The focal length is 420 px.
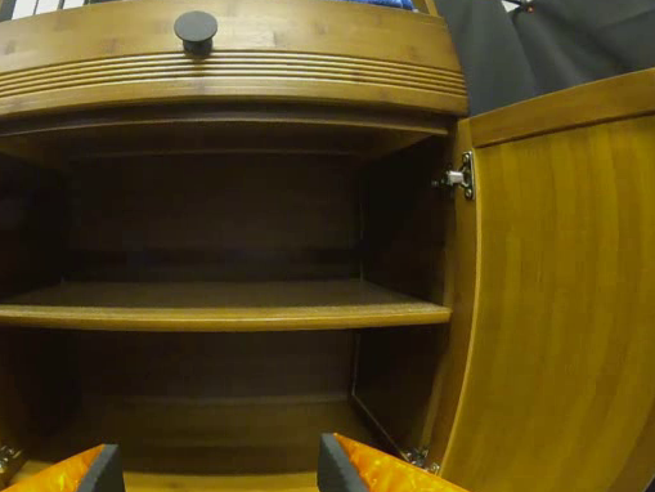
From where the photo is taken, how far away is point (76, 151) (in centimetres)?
51.6

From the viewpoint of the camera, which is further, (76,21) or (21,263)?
(21,263)

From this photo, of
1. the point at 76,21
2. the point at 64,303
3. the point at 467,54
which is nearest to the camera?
the point at 76,21

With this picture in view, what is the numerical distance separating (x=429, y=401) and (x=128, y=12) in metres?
0.62

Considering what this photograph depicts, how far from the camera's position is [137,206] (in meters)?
0.70

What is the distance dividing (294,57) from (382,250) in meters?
0.39

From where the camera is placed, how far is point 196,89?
1.144 ft

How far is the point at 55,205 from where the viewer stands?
0.59 m

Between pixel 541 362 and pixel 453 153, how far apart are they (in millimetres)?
260

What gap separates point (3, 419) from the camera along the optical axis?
363mm

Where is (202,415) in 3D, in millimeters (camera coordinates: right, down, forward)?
(-226, 374, 707)

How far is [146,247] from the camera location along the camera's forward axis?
70.5 cm

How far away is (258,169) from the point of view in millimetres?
758

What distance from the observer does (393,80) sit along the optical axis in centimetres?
39.9

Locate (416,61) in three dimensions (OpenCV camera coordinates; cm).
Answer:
(11.2, -22.7, 41.0)

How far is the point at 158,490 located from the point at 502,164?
0.61 m

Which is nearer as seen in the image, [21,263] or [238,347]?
[21,263]

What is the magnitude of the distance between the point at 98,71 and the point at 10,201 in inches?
10.08

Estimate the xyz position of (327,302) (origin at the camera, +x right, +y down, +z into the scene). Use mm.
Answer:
(1, 77, 502)

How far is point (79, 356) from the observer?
0.69 meters

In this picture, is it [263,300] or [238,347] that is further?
[238,347]

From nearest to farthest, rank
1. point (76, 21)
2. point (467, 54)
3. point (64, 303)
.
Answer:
point (76, 21) → point (64, 303) → point (467, 54)

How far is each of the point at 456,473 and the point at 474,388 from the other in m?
0.12
